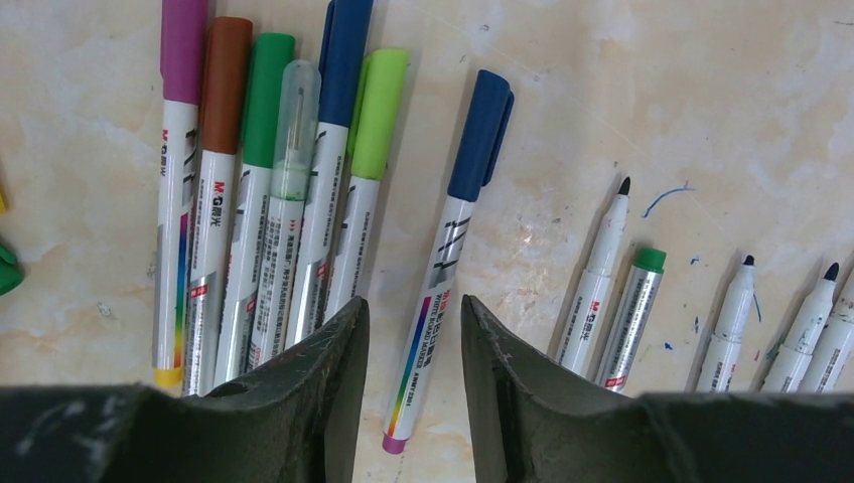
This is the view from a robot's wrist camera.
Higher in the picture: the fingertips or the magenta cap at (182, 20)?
the magenta cap at (182, 20)
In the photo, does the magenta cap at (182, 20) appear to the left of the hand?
yes
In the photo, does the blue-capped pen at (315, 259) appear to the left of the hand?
yes
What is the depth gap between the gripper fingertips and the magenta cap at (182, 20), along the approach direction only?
5.7 cm
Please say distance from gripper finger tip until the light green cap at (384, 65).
7.8 cm
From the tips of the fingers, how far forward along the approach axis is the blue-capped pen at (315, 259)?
1.1 cm
